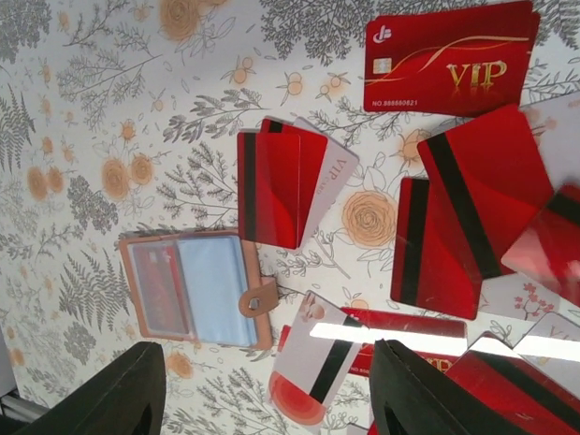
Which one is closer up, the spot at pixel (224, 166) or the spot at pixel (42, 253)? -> the spot at pixel (224, 166)
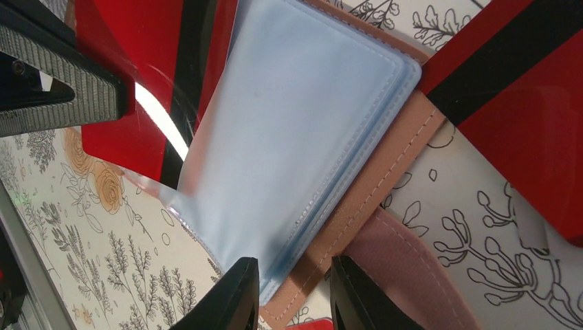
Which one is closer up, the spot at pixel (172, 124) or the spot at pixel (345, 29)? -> the spot at pixel (345, 29)
